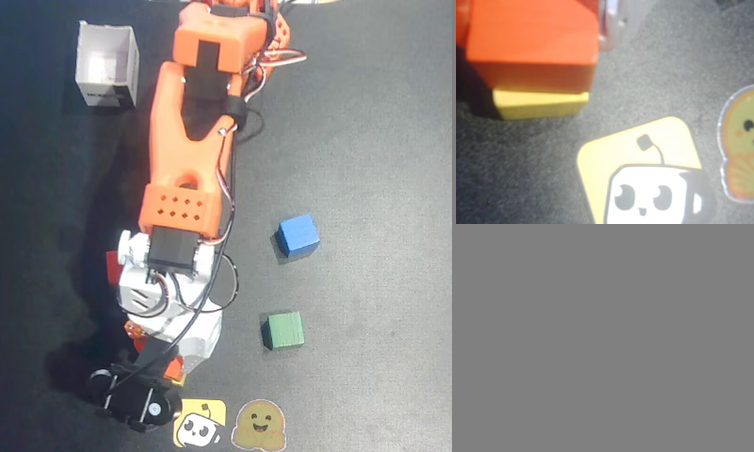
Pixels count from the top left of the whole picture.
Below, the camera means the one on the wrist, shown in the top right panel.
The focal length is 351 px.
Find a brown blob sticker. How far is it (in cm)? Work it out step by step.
Pixel: (741, 144)
Edge pixels: (737, 91), (737, 201)
Apparent size = 201 - 91 = 110 px
Actual size ~ 3.8 cm
Depth = focal length * actual size / apparent size = 351 * 3.8 / 110 = 12.1 cm
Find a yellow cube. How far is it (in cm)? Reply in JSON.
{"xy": [540, 103], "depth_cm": 9.5}
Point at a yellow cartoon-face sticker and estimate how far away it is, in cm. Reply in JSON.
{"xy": [646, 176], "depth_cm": 11.1}
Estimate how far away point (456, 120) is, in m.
0.106
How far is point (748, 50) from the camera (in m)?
0.126
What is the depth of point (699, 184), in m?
0.111
